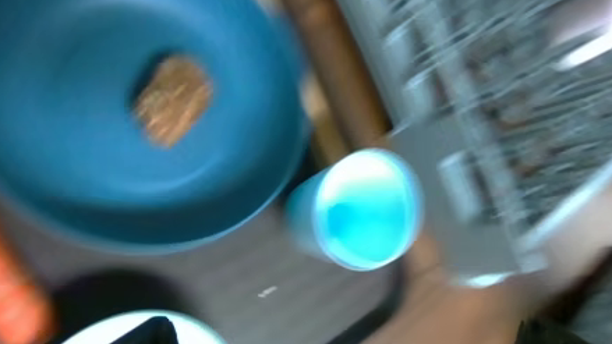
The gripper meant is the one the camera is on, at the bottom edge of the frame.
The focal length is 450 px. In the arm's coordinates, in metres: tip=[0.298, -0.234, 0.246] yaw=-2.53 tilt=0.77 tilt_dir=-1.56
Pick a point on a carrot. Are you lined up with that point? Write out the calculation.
Carrot: at (7, 302)
Spot straight below the gripper: (171, 275)
Offset right in the picture ≈ -0.089 m
Offset up in the picture ≈ -0.012 m
Picture right, in the arm's axes = (cos(yaw), sin(yaw)) = (cos(-2.53), sin(-2.53)) = (-0.819, -0.574)
Picture up, in the arm's axes = (-sin(yaw), cos(yaw)) = (0.574, -0.819)
Move = offset right × picture right + offset up × picture up = -0.089 × (-0.819, -0.574) + (-0.012) × (0.574, -0.819) = (0.066, 0.061) m
Target = tip + move = (0.298, -0.234) + (0.066, 0.061) = (0.364, -0.173) m
Length of the move = √(0.066² + 0.061²) = 0.090 m
Lined up (within 0.02 m)? 0.090 ≥ 0.02, so no
